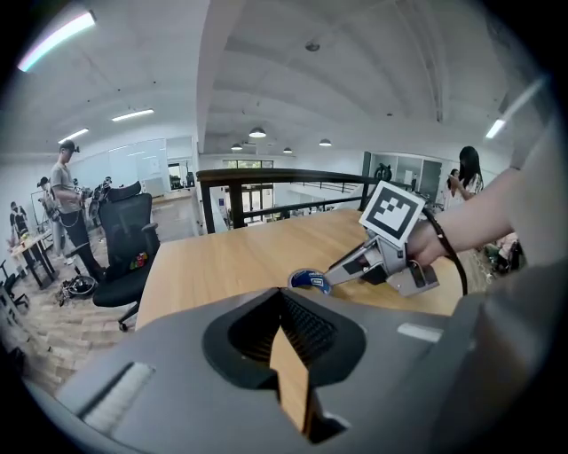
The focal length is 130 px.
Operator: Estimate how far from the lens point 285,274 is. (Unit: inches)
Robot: 13.6 in
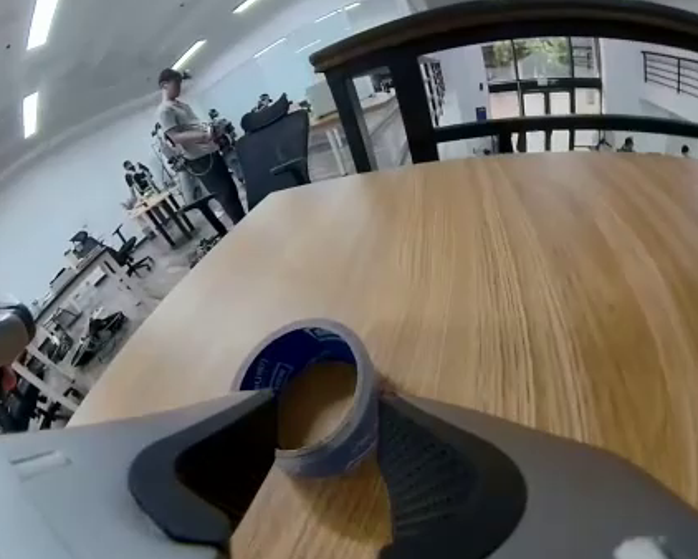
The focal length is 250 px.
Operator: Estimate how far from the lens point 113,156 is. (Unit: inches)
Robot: 150.1 in
